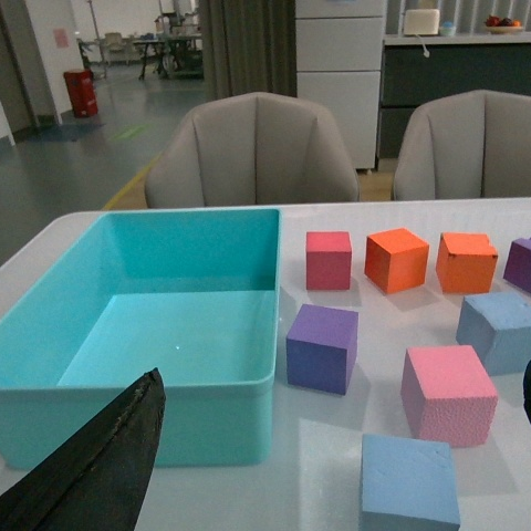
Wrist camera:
**Question:** If one person said the purple cube at pixel 322,336 is left of the blue block at pixel 408,481 and another said the blue block at pixel 408,481 is left of the purple cube at pixel 322,336, which claim would be right, the second claim or the first claim?
**Answer:** the first claim

**Question:** Trimming the picture strip by strip from its bottom, does the purple cube at pixel 322,336 survive longer than the blue block at pixel 408,481?
**Answer:** yes

**Question:** To check whether a tray fits between them, you run a ruler from the purple cube at pixel 322,336 toward the blue block at pixel 408,481. Which way in the picture does it point, left or right?
**Answer:** right

**Question:** If the purple cube at pixel 322,336 and the blue block at pixel 408,481 swapped places, would the purple cube at pixel 322,336 end up farther from the camera than it is now?
**Answer:** no

